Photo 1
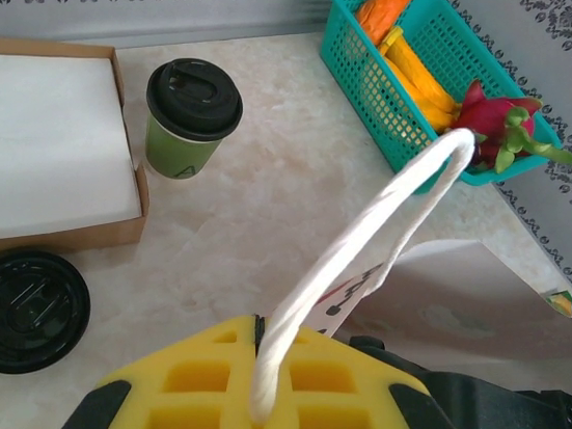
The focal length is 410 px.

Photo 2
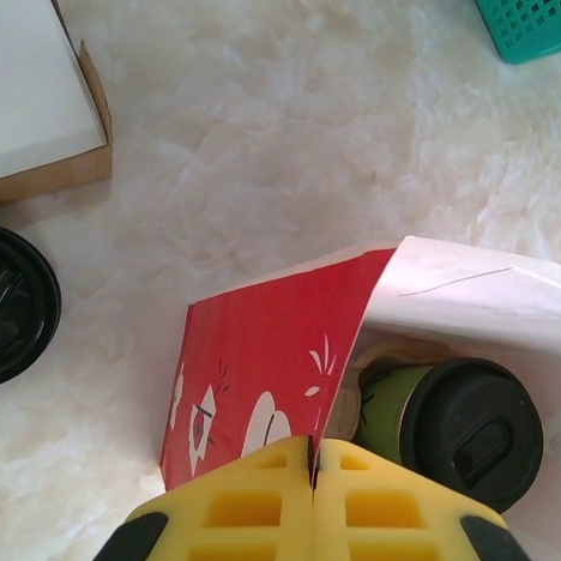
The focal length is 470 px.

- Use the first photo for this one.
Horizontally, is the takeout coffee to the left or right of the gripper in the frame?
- Left
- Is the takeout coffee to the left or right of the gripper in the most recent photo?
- Right
